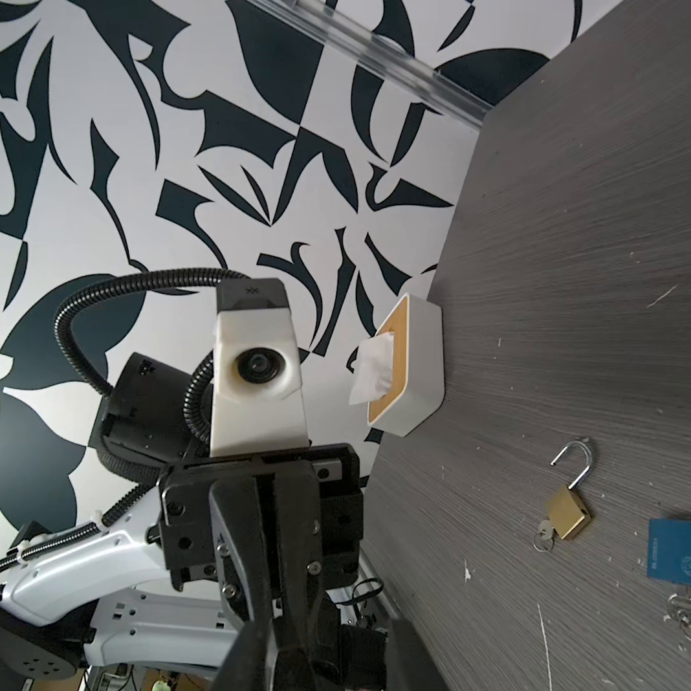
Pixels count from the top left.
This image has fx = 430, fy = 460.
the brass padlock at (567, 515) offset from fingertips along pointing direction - 0.203 m
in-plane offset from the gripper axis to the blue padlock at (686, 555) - right 0.213 m / down 0.106 m
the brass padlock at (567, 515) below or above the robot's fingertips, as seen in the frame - above
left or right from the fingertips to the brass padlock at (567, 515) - right
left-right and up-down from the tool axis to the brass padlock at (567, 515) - right 0.193 m / down 0.148 m
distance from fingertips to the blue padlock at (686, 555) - 0.268 m
